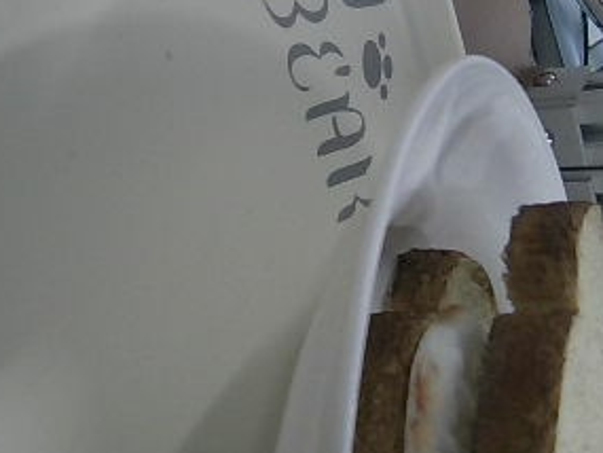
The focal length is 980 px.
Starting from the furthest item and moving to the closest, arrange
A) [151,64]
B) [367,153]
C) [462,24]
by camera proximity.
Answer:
[462,24], [367,153], [151,64]

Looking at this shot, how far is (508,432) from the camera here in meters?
0.173

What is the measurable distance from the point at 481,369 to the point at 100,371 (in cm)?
7.9

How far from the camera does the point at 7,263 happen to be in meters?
0.188

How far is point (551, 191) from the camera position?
0.275 meters

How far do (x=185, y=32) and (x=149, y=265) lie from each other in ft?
0.185

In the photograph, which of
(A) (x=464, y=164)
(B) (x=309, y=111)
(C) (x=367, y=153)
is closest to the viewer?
(A) (x=464, y=164)

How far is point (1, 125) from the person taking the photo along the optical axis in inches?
7.32

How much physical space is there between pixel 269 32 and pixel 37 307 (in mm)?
105

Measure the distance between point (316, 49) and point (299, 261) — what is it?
0.061 metres

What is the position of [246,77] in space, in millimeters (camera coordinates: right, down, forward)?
(-14, -39, 252)

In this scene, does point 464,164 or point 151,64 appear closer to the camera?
point 151,64

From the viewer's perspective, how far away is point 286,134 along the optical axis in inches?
10.55

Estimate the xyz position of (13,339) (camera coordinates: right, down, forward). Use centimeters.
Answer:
(-5.5, 2.2, 18.9)

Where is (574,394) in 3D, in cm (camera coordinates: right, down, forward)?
(4.8, 2.9, 17.8)

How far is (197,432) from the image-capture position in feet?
0.774

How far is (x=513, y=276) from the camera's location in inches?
7.67

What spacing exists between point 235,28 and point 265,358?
0.086 meters

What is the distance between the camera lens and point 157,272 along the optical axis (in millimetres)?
224

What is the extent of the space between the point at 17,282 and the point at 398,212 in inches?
3.25

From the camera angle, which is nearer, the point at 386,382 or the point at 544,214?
the point at 386,382

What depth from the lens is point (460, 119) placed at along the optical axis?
0.234 meters

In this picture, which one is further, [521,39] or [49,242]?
[521,39]
